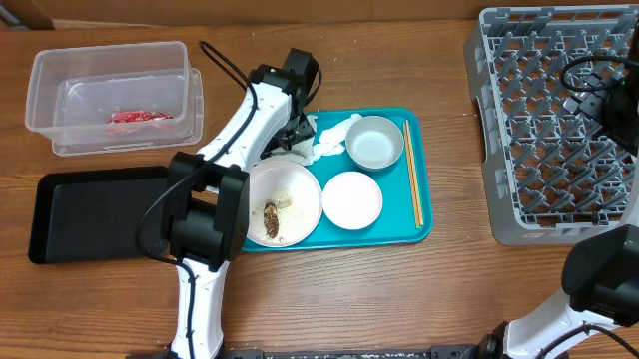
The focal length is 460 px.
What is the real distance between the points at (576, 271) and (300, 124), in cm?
52.1
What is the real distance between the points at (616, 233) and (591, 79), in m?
0.353
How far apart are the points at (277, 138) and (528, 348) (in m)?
0.519
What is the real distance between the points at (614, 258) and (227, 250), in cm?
40.6
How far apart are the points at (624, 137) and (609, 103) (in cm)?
6.6
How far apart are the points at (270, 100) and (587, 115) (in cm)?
46.6
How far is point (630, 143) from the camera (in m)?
0.651
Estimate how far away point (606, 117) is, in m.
0.649
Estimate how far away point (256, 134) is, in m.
0.584
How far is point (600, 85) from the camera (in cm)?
67.4
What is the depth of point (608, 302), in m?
0.480
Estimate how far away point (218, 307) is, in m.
0.657
